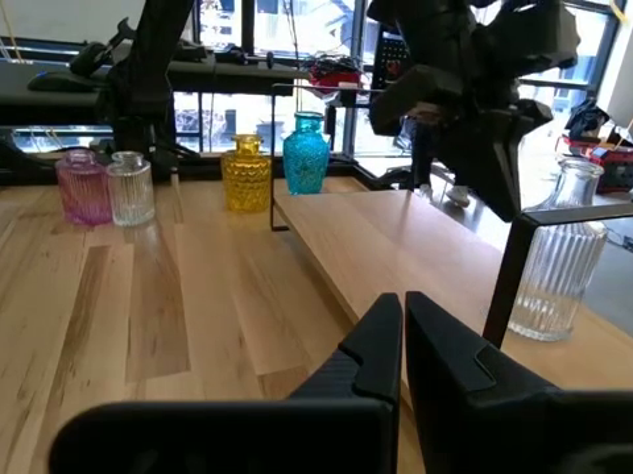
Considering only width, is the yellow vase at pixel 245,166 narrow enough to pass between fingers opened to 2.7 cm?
Nope

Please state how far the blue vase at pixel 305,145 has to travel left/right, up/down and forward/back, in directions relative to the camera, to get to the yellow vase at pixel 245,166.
Left: 7.6 cm, then down: 3.9 cm, then back: 4.6 cm

